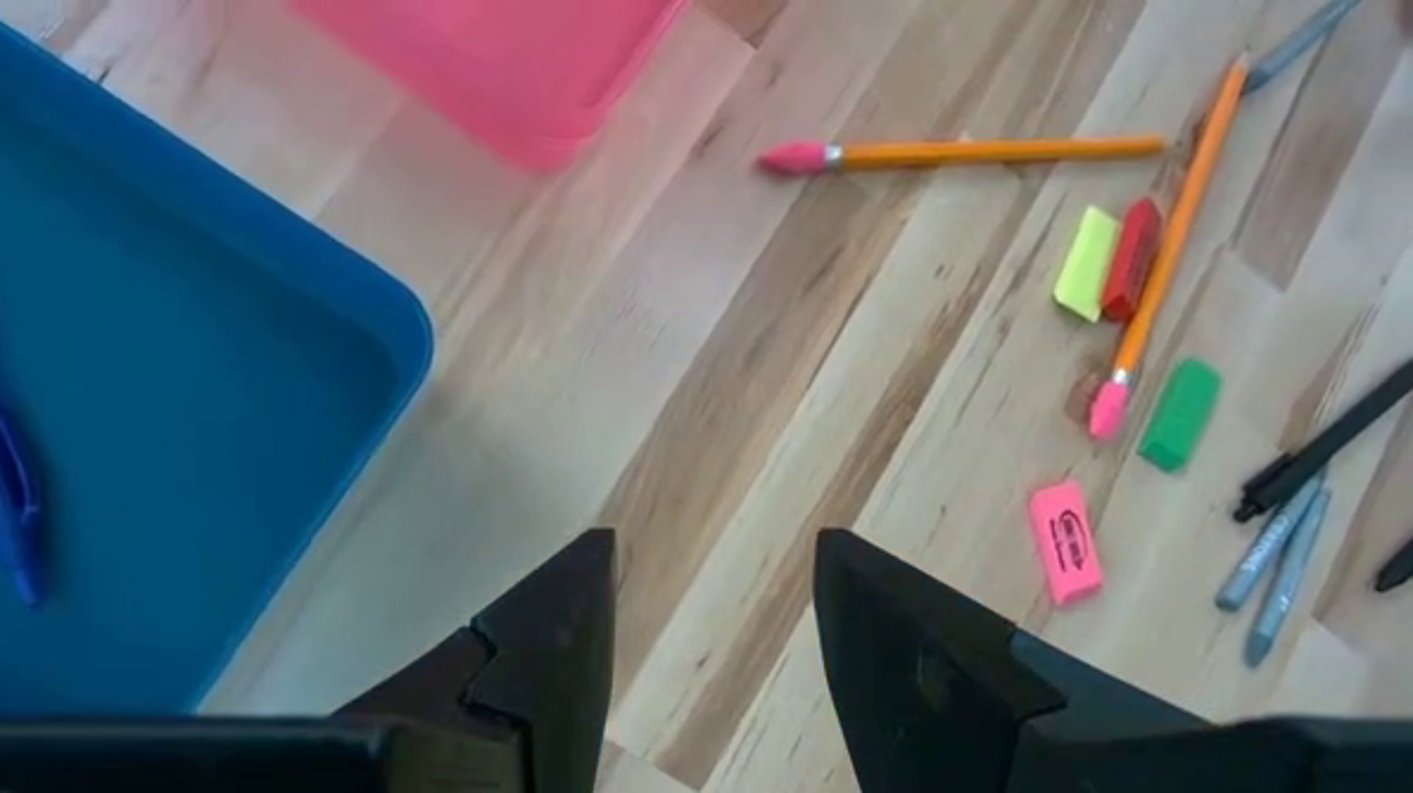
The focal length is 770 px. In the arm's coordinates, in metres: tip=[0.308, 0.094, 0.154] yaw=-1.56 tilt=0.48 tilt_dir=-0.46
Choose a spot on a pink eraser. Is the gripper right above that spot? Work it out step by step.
Pink eraser: at (1057, 506)
Spot straight below the gripper: (578, 523)
Gap right in the image ≈ 0.200 m
Gap up in the image ≈ 0.005 m
Image right, in the arm's axes = (cos(yaw), sin(yaw)) = (cos(-1.56), sin(-1.56)) = (0.011, -1.000)
Image up, in the arm's axes = (-sin(yaw), cos(yaw)) = (1.000, 0.011)
Move = gap right × image right + gap up × image up = 0.200 × (0.011, -1.000) + 0.005 × (1.000, 0.011) = (0.007, -0.200) m
Target = tip + move = (0.308, 0.094) + (0.007, -0.200) = (0.315, -0.106) m
Distance to move = √(0.007² + (-0.200)²) = 0.200 m
Lined up (within 0.02 m)? 0.200 ≥ 0.02, so no
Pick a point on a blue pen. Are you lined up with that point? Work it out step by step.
Blue pen: at (5, 499)
Spot straight below the gripper: (578, 523)
Gap right in the image ≈ -0.173 m
Gap up in the image ≈ 0.008 m
Image right, in the arm's axes = (cos(yaw), sin(yaw)) = (cos(-1.56), sin(-1.56)) = (0.011, -1.000)
Image up, in the arm's axes = (-sin(yaw), cos(yaw)) = (1.000, 0.011)
Move = gap right × image right + gap up × image up = -0.173 × (0.011, -1.000) + 0.008 × (1.000, 0.011) = (0.006, 0.173) m
Target = tip + move = (0.308, 0.094) + (0.006, 0.173) = (0.314, 0.267) m
Distance to move = √(0.006² + 0.173²) = 0.173 m
Lined up (within 0.02 m)? 0.173 ≥ 0.02, so no
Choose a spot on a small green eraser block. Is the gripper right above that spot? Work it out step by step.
Small green eraser block: at (1188, 400)
Spot straight below the gripper: (578, 523)
Gap right in the image ≈ 0.269 m
Gap up in the image ≈ 0.051 m
Image right, in the arm's axes = (cos(yaw), sin(yaw)) = (cos(-1.56), sin(-1.56)) = (0.011, -1.000)
Image up, in the arm's axes = (-sin(yaw), cos(yaw)) = (1.000, 0.011)
Move = gap right × image right + gap up × image up = 0.269 × (0.011, -1.000) + 0.051 × (1.000, 0.011) = (0.054, -0.268) m
Target = tip + move = (0.308, 0.094) + (0.054, -0.268) = (0.362, -0.174) m
Distance to move = √(0.054² + (-0.268)²) = 0.273 m
Lined up (within 0.02 m)? 0.273 ≥ 0.02, so no
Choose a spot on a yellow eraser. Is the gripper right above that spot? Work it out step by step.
Yellow eraser: at (1084, 276)
Spot straight below the gripper: (578, 523)
Gap right in the image ≈ 0.214 m
Gap up in the image ≈ 0.102 m
Image right, in the arm's axes = (cos(yaw), sin(yaw)) = (cos(-1.56), sin(-1.56)) = (0.011, -1.000)
Image up, in the arm's axes = (-sin(yaw), cos(yaw)) = (1.000, 0.011)
Move = gap right × image right + gap up × image up = 0.214 × (0.011, -1.000) + 0.102 × (1.000, 0.011) = (0.104, -0.213) m
Target = tip + move = (0.308, 0.094) + (0.104, -0.213) = (0.412, -0.119) m
Distance to move = √(0.104² + (-0.213)²) = 0.237 m
Lined up (within 0.02 m)? 0.237 ≥ 0.02, so no
